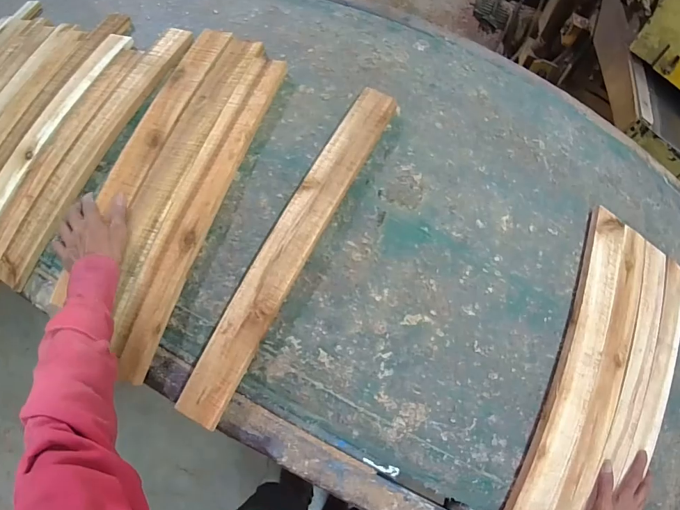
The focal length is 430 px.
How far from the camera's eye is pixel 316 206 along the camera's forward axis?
21.26 inches

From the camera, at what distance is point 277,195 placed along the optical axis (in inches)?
22.34

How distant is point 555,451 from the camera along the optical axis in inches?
17.92

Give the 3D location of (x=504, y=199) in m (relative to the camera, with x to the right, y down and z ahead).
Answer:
(0.242, -0.087, 0.596)

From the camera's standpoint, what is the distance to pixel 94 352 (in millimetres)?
362

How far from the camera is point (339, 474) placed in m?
0.462

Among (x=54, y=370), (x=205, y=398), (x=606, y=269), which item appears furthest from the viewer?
(x=606, y=269)

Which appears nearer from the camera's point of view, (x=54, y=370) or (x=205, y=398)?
(x=54, y=370)

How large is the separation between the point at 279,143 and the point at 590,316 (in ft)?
1.632

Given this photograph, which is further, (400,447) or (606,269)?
(606,269)

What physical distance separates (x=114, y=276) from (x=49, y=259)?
17.8cm

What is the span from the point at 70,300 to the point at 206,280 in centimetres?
18.1

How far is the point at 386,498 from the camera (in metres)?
0.455

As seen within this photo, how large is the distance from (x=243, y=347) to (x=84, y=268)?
210 millimetres

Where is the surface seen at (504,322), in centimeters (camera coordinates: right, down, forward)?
(22.0, 8.0, 53.4)

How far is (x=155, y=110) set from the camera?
0.583m

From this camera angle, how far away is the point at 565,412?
1.551ft

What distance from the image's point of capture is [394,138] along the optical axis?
2.033 ft

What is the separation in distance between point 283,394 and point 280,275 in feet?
0.466

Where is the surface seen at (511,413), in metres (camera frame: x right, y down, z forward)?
(0.227, 0.191, 0.493)

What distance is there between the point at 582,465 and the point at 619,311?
0.737 feet

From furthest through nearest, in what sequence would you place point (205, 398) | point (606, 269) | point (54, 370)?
point (606, 269), point (205, 398), point (54, 370)

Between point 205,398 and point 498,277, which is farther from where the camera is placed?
point 498,277
